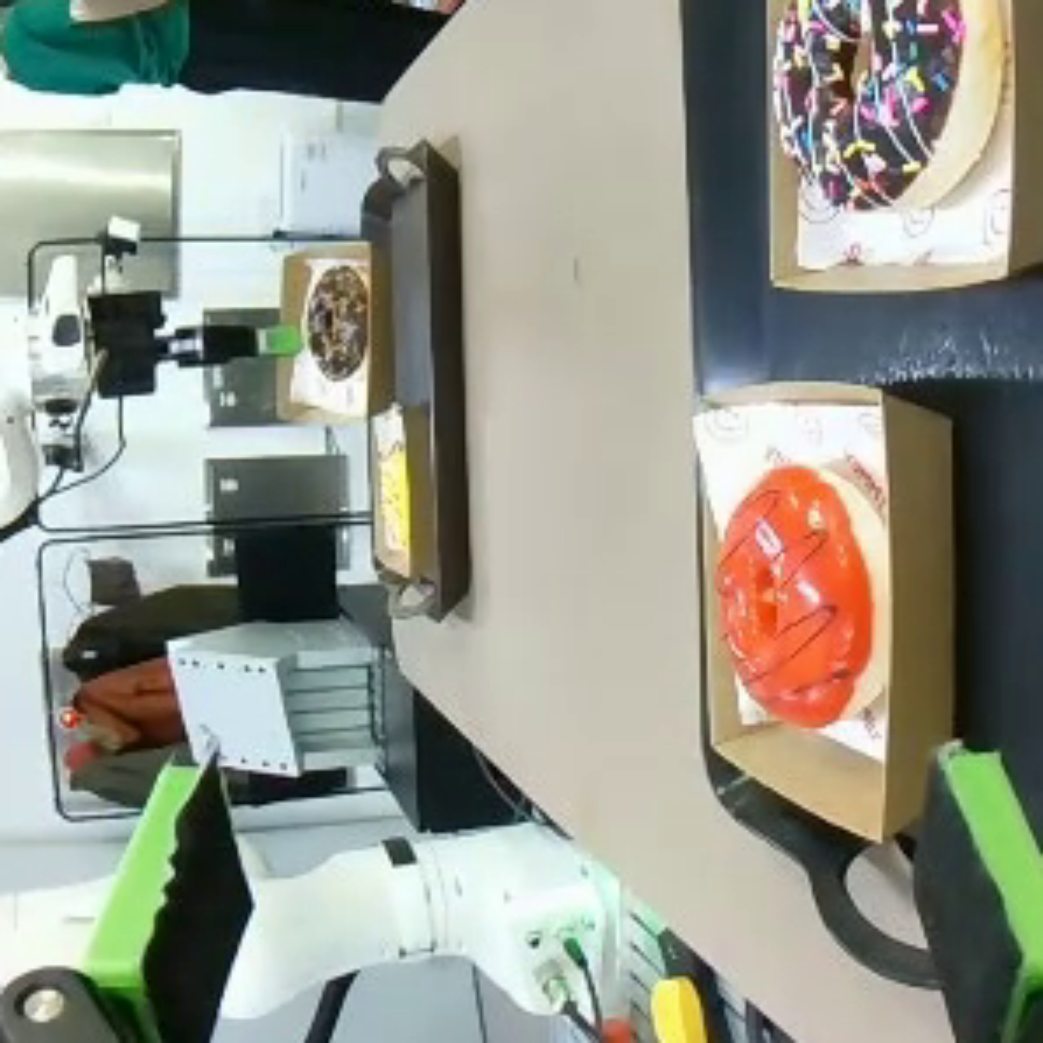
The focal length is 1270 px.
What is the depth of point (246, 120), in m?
4.338
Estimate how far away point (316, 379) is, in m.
1.028
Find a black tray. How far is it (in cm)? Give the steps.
Pixel: (425, 316)
Edge pixels: (407, 149), (428, 617)
Span in pixels = √((428 − 407)² + (617 − 149)²) = 468 px
Actual span ≈ 40.0 cm
Depth = focal length × actual span ÷ span in pixels = 1270 × 40.0 ÷ 468 = 108.5 cm
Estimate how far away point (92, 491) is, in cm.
425.3
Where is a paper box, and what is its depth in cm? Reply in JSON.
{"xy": [362, 390], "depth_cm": 100.4}
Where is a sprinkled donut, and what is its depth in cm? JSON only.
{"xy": [890, 29], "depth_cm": 35.1}
